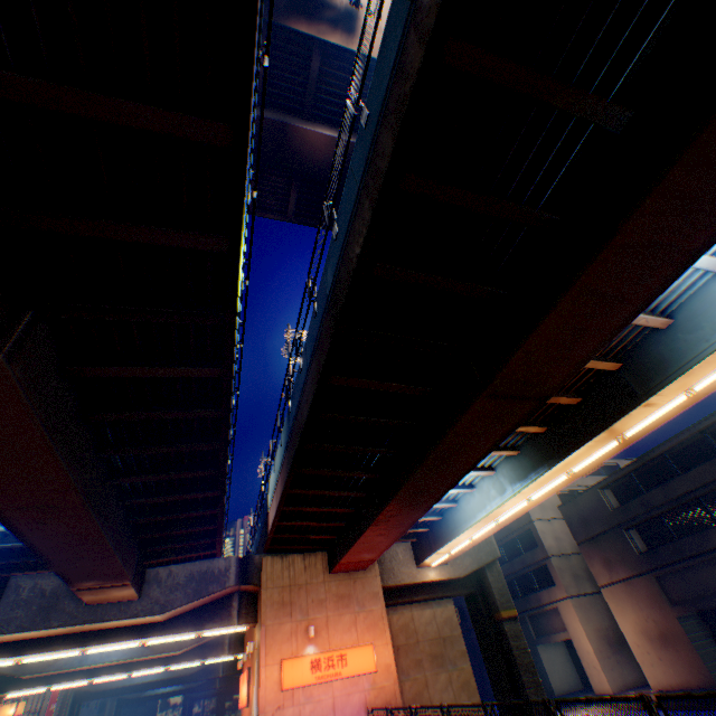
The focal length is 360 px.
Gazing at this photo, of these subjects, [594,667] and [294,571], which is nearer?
[294,571]

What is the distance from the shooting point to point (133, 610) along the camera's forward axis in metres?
16.5

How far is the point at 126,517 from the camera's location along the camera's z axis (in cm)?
1351

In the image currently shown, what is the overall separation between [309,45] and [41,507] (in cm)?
2015

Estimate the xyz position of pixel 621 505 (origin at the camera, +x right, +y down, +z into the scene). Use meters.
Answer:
(19.05, 10.64, 25.89)

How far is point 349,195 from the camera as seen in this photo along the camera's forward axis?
7.90 meters

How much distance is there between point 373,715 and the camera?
1586cm

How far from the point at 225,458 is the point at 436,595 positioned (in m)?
17.7

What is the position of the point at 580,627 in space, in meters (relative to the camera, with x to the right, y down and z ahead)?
(17.22, 20.87, 27.77)

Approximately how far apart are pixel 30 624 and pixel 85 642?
2.47 meters

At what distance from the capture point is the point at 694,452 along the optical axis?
75.2ft

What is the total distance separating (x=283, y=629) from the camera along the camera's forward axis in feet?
56.5

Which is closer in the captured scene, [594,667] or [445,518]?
[445,518]

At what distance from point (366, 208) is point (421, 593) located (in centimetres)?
2298

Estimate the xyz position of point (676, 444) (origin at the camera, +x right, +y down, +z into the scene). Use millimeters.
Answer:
(20573, 5604, 23141)

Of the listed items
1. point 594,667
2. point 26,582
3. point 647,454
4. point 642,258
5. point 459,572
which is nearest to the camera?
point 642,258

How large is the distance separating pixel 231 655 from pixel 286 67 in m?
39.1

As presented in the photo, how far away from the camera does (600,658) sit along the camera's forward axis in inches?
1043

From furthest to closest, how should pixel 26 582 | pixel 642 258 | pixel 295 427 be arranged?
pixel 26 582 → pixel 295 427 → pixel 642 258

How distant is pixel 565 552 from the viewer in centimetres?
3169

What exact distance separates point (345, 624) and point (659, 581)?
69.5 ft

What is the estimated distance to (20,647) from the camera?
15672 mm
